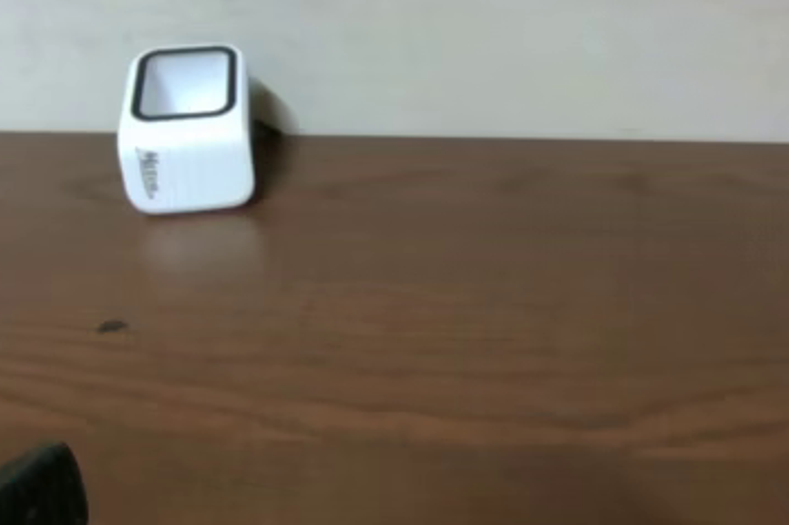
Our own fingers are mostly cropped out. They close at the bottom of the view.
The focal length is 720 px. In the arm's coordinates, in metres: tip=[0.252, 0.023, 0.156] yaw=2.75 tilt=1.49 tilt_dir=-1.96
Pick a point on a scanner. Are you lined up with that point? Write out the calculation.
Scanner: at (189, 127)
Spot straight below the gripper: below the image
Error right in the image ≈ -0.171 m
Error up in the image ≈ 0.391 m
Image right, in the arm's axes = (cos(yaw), sin(yaw)) = (cos(2.75), sin(2.75)) = (-0.924, 0.382)
Image up, in the arm's axes = (-sin(yaw), cos(yaw)) = (-0.382, -0.924)
Move = error right × image right + error up × image up = -0.171 × (-0.924, 0.382) + 0.391 × (-0.382, -0.924) = (0.009, -0.427) m
Goal = tip + move = (0.252, 0.023) + (0.009, -0.427) = (0.261, -0.404) m
Distance to move = √(0.009² + (-0.427)²) = 0.427 m
Lined up (within 0.02 m)? 0.427 ≥ 0.02, so no
